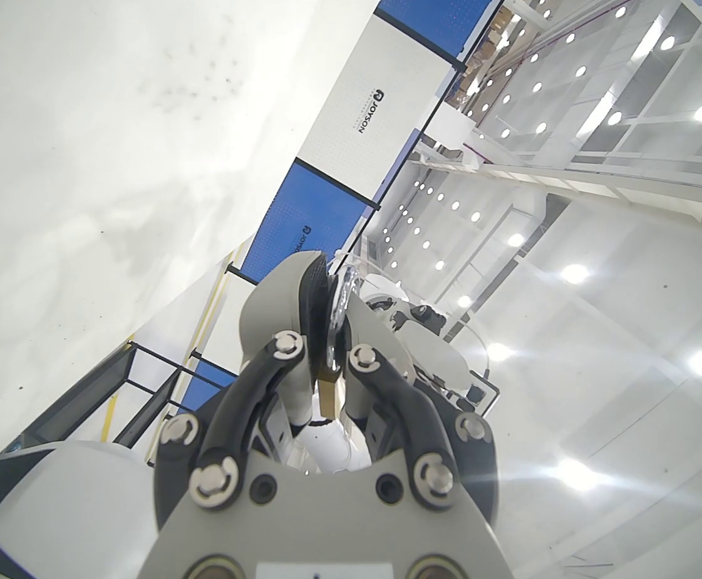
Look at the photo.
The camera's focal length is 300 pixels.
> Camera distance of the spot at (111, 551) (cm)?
Its depth is about 32.8 cm.
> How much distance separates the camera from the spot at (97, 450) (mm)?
The camera is 419 mm from the spot at (97, 450).
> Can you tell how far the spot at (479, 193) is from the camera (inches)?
Approximately 433.4 in.
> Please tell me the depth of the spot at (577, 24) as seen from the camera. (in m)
I'd estimate 8.867 m.
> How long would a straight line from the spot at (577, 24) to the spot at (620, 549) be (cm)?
Best guess: 1410.0 cm.
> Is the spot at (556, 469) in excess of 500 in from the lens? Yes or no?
No
